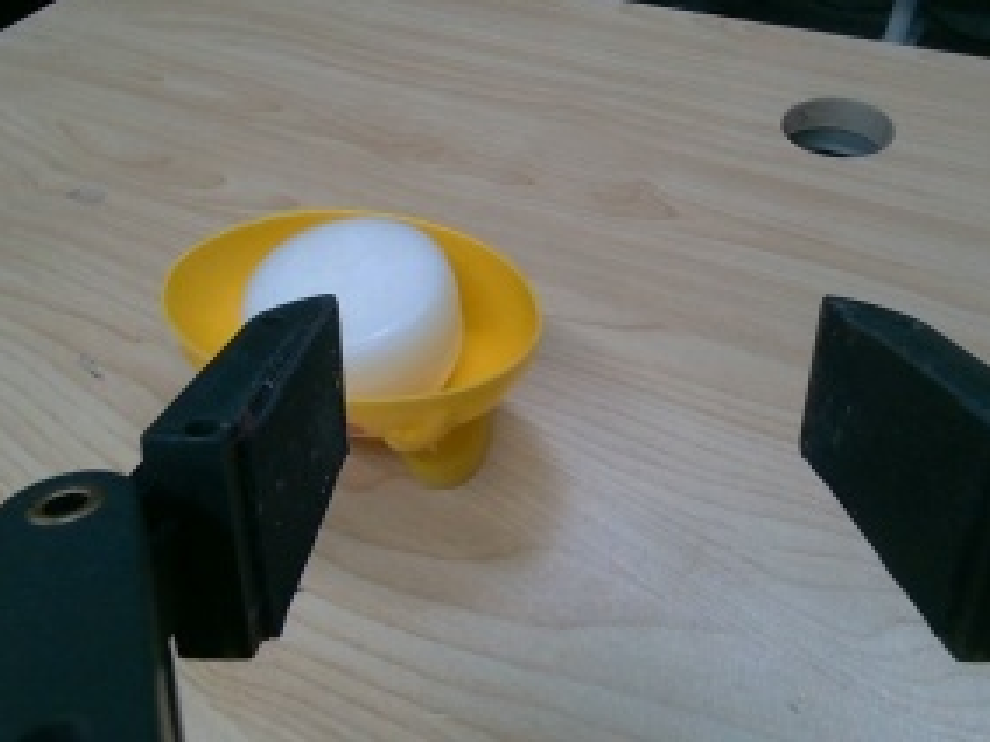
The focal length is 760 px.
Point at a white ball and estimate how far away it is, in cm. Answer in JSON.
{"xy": [369, 260], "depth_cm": 22.8}
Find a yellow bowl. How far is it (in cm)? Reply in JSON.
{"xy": [428, 425], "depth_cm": 21.1}
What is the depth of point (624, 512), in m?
0.23
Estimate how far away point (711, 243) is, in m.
0.31
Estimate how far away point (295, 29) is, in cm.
48.1
